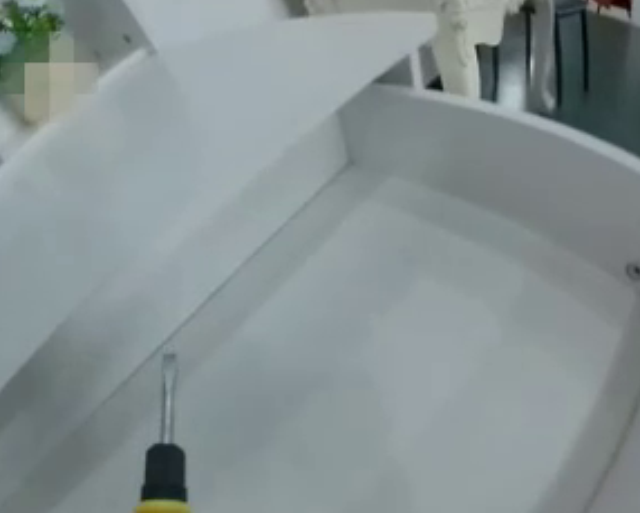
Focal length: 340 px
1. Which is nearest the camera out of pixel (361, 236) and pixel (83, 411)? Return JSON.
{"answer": "pixel (83, 411)"}
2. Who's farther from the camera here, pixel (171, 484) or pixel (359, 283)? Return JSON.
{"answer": "pixel (359, 283)"}
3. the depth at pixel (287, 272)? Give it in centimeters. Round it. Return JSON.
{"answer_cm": 28}
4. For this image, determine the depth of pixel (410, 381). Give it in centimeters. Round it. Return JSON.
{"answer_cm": 21}
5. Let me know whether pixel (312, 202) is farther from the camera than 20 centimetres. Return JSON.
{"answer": true}
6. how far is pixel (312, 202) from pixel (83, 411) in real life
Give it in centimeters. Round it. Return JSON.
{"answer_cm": 27}
